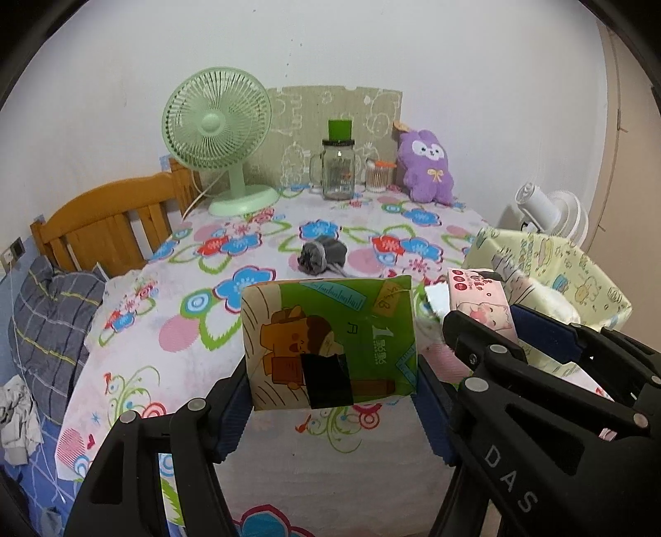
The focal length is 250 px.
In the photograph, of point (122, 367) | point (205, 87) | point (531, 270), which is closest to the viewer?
point (122, 367)

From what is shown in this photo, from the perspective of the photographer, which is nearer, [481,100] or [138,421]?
[138,421]

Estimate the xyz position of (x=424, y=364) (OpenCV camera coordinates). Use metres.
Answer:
(0.038, 0.032, 0.099)

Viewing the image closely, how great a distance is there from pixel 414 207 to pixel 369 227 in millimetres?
161

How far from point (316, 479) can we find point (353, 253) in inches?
11.99

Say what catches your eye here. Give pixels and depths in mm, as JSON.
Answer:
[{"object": "floral tablecloth", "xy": [173, 338], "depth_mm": 245}]

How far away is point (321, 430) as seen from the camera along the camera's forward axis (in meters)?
0.179

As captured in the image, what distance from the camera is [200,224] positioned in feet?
1.578

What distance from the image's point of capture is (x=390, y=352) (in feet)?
0.321

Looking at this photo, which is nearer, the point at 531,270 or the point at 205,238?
the point at 531,270

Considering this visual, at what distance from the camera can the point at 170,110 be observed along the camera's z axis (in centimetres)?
30.7

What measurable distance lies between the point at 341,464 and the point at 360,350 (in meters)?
0.121

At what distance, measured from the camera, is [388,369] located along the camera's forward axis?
97mm

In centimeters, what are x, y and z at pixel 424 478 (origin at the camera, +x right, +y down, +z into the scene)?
(6.8, 14.2, 14.1)

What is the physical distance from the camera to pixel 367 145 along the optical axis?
60.5 centimetres

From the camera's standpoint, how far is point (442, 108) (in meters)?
0.533

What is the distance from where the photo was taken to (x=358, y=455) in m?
0.162

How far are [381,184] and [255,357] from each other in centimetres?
60.9
